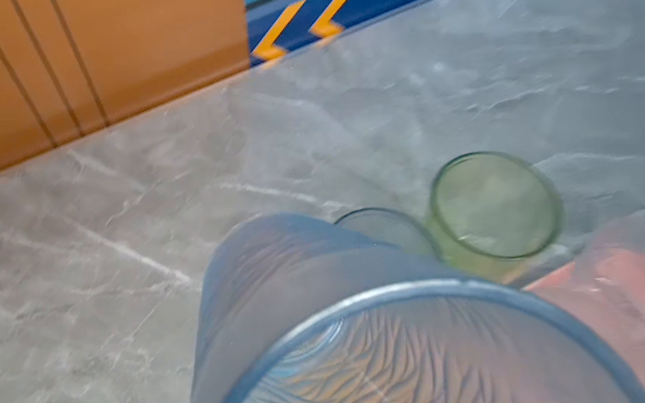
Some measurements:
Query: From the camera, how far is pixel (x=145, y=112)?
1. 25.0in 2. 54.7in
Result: 1
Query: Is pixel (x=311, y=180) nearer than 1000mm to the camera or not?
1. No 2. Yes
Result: 2
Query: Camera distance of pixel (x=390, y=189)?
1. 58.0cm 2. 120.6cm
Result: 1
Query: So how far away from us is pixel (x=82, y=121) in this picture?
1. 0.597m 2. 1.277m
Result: 1
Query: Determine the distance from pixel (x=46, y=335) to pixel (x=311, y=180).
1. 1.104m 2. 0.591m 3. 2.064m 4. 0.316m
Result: 4
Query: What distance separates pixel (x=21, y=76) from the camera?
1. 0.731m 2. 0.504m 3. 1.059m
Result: 2
